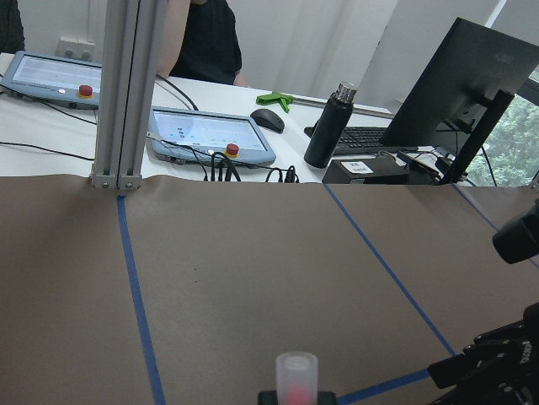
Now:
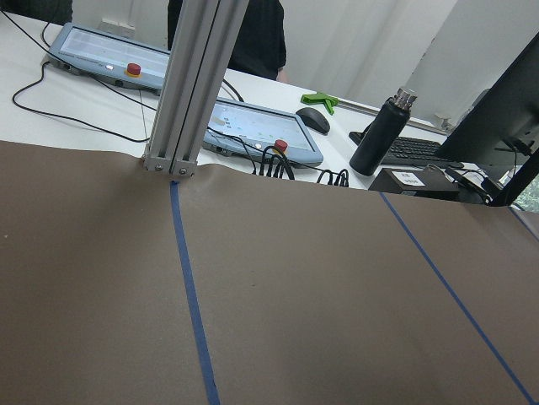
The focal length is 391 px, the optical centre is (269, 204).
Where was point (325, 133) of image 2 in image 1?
[280, 132]
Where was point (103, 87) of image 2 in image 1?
[56, 111]
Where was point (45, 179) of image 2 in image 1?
out of view
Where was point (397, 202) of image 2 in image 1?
[340, 191]
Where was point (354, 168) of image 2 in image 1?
[308, 162]
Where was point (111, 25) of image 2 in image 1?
[70, 43]
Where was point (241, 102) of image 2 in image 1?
[194, 110]
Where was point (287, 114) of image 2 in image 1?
[240, 117]
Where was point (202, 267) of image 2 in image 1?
[147, 271]
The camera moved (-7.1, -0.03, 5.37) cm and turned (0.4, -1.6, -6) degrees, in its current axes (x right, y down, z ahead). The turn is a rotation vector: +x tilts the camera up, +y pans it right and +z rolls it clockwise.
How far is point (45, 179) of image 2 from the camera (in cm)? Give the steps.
Same point in image 1: out of view, so can't triangulate
Depth by eye ≈ 44.5 cm
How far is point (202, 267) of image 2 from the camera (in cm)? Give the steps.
Same point in image 1: (147, 271)
Lens distortion: small
Without the rotation = (147, 271) rotated by (-0.4, 1.6, 6) degrees = (152, 261)
Shift in x = 152 − 202 = -50 px
Pixels from centre = 152 − 269 = -117 px
Depth = (focal length × move right − pixels from centre × move ahead) ÷ shift = (391 × (-7.1) − (-117) × 5.37) ÷ (-50) = (-2776.1 − (-628.29)) ÷ (-50) = -2147.81 ÷ (-50) = 43.0 cm
